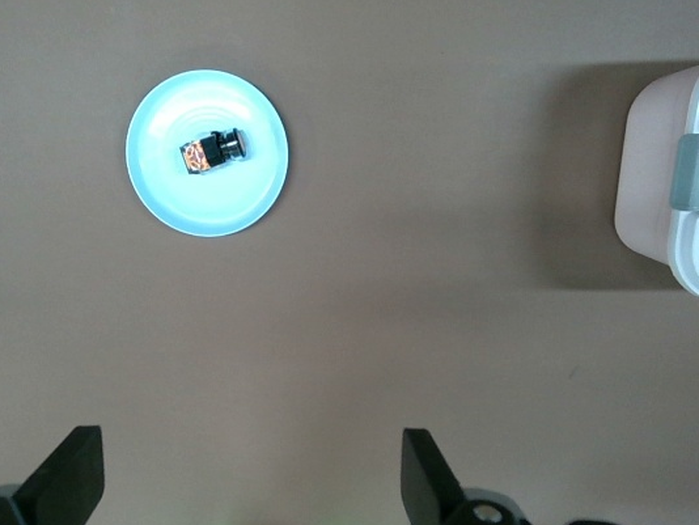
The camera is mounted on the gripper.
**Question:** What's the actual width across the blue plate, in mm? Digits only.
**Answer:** 184

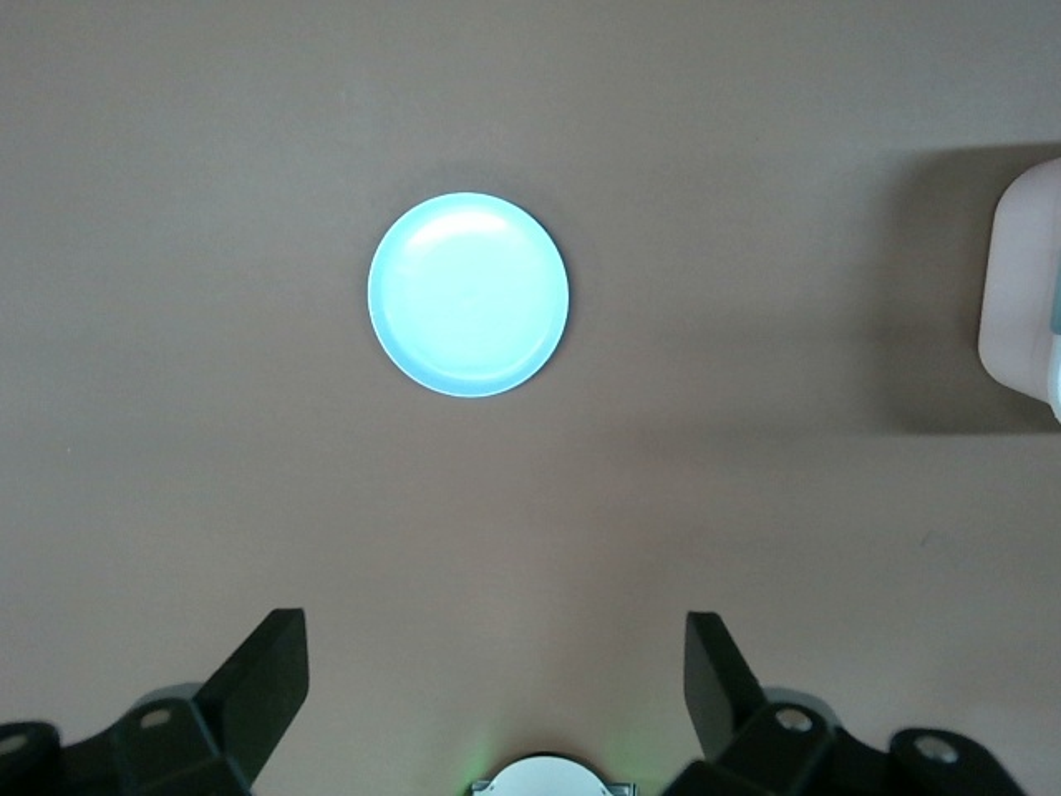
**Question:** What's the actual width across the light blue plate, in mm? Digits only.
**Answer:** 184

